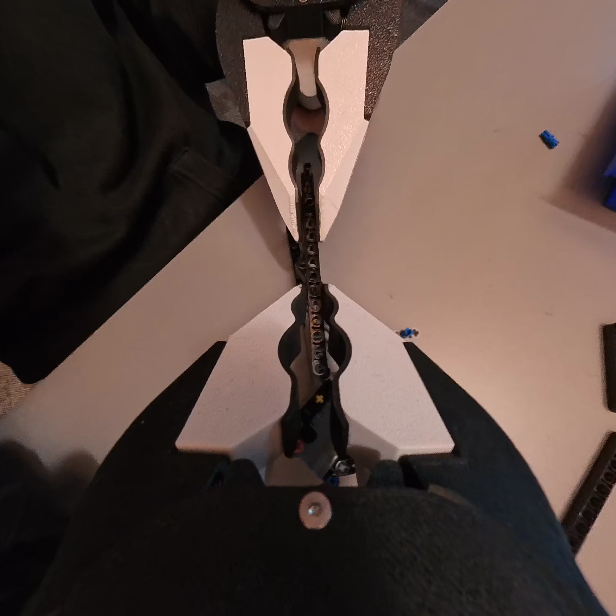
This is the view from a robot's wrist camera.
the surface at (441, 4) ↔ the surface at (586, 356) distance - 178.0 cm.
the surface at (540, 285) rearward offset from the surface at (267, 106) - 4.3 cm.
farther one between the surface at (441, 4) and the surface at (586, 356) - The surface at (441, 4).
depth of the surface at (492, 378) - 18.0 cm.
camera-to-surface at (567, 261) distance - 19.5 cm.
measured depth of the surface at (81, 160) - 21.3 cm.
spatial distance the surface at (267, 106) to the surface at (540, 285) - 20.8 cm.
